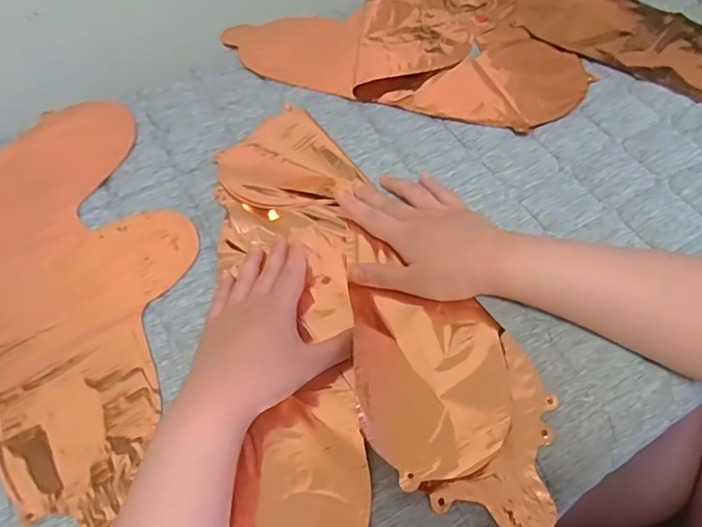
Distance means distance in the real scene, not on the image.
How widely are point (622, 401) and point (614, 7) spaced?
0.505 metres

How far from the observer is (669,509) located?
52.4 cm

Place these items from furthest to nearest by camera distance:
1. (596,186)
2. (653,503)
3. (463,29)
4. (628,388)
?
(463,29) > (653,503) > (596,186) > (628,388)

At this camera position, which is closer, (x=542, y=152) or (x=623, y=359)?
(x=623, y=359)

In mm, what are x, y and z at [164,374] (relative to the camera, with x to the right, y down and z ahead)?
(-142, 89, 442)

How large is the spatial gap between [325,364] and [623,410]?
229mm

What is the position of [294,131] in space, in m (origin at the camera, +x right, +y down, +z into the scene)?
(-0.051, -0.132, 0.552)

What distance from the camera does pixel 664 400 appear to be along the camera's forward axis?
14.45 inches

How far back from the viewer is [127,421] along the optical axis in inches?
16.62

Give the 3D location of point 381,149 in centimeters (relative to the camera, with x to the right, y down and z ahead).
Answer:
(3.5, -11.6, 54.2)

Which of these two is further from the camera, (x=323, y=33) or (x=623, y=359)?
(x=323, y=33)

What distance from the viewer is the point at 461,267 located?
40.8cm

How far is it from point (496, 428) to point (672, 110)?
0.391 metres

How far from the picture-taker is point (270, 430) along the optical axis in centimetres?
40.2

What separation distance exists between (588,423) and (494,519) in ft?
0.319

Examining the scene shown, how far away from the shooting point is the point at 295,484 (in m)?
0.370

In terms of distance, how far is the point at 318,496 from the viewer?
363mm

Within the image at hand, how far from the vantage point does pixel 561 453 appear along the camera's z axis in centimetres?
35.1

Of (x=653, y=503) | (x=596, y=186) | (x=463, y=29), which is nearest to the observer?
(x=596, y=186)

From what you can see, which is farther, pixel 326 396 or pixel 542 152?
pixel 542 152

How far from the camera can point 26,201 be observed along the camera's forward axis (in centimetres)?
56.3

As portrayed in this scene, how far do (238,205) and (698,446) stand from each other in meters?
0.543

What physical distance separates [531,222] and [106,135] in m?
0.445
